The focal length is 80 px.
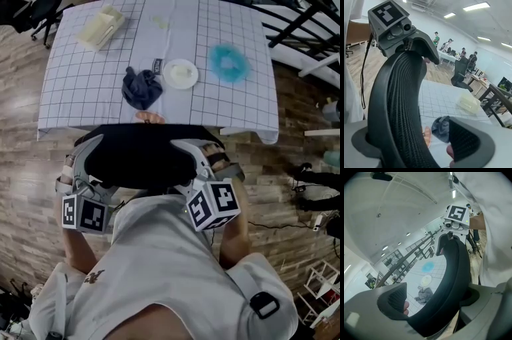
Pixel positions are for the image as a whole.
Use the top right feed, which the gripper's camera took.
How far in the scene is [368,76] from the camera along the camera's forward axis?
1.53m

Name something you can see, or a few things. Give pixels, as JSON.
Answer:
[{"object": "backrest", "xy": [402, 98]}]

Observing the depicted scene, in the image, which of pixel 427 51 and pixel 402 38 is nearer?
pixel 402 38

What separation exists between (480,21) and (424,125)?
19.885 feet

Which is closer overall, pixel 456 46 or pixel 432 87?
pixel 432 87

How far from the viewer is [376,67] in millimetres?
1920

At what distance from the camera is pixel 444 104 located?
661mm

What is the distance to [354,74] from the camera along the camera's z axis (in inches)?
53.25

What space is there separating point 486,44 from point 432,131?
23.571 ft

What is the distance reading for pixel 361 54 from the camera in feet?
6.89

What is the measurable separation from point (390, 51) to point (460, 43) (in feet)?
20.98

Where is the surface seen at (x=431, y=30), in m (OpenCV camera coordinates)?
(0.325, -3.692, 4.592)

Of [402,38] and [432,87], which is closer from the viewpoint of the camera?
[402,38]

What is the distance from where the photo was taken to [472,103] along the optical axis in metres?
0.68

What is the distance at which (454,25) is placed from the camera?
14.701ft

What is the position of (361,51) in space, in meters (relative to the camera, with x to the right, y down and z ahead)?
(-2.680, -1.283, 2.262)

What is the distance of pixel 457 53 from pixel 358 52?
619.2 cm

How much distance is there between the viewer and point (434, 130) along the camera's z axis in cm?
42.1
